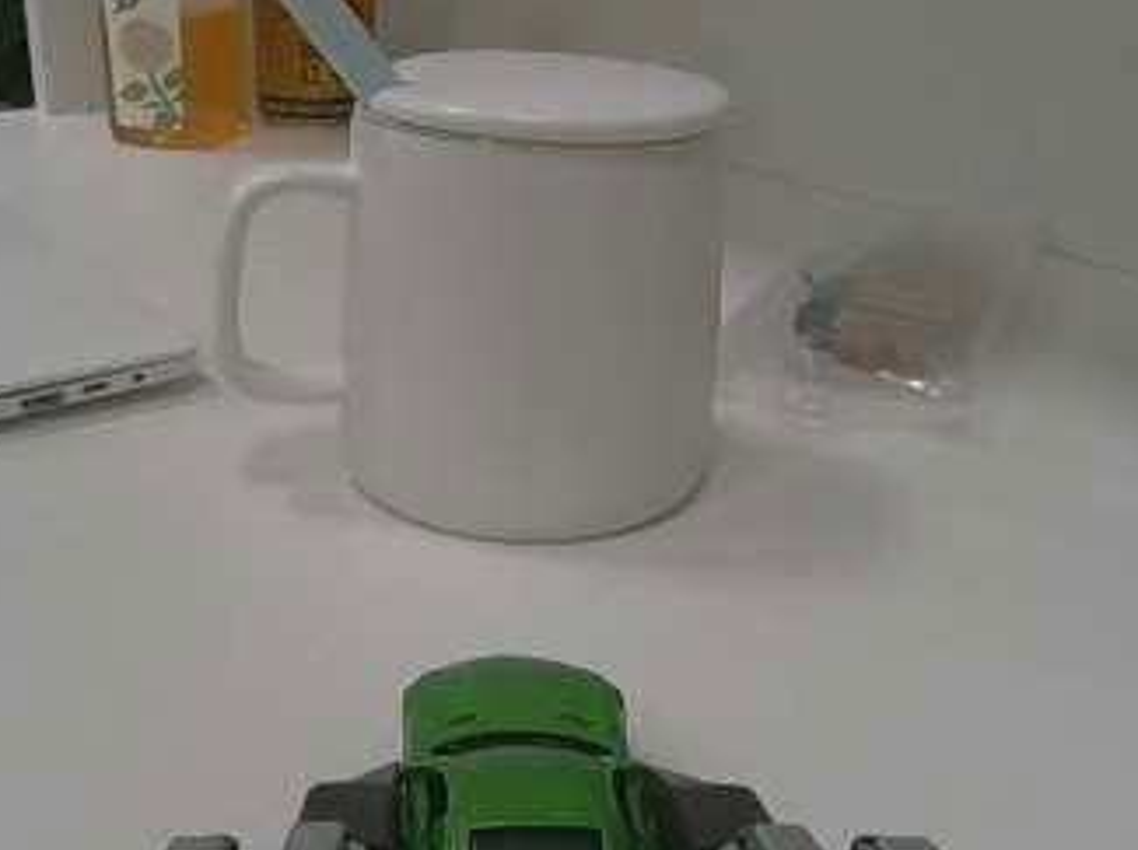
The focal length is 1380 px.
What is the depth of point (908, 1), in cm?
56.8
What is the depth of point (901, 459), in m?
0.36
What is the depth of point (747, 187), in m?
0.62
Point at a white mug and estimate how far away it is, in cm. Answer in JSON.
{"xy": [526, 288], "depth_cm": 28.9}
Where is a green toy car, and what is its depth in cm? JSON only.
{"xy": [519, 809], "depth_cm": 19.3}
